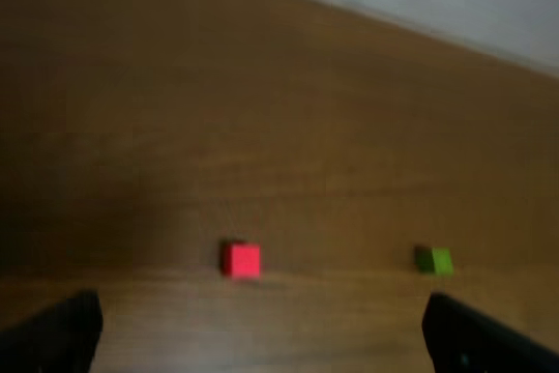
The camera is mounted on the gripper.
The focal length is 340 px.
With respect to the gripper tips, the lateral displacement of the red cube at (240, 253) is 1.0 in to the left.
Compared with the fingertips, the green cube at (432, 257) sits off to the side by 7.0 in to the right.
In the pointing direction, the distance still to close between the jaws and the red cube at (240, 253) is 6.4 in.
The remaining forward travel before the fingers are even with the green cube at (432, 257) is 9.3 in.
